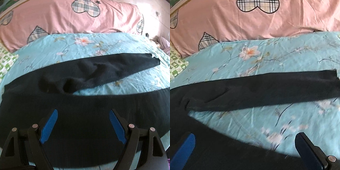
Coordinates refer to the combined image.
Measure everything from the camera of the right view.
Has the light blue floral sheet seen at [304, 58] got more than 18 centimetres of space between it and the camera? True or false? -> True
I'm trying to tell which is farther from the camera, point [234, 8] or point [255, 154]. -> Point [234, 8]
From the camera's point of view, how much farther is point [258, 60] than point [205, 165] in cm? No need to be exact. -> ~28 centimetres
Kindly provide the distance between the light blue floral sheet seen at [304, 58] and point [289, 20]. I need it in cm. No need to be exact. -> ~29 centimetres
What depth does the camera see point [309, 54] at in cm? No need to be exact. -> ~35 centimetres
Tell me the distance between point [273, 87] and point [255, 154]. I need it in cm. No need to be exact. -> ~15 centimetres
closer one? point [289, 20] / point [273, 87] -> Point [273, 87]
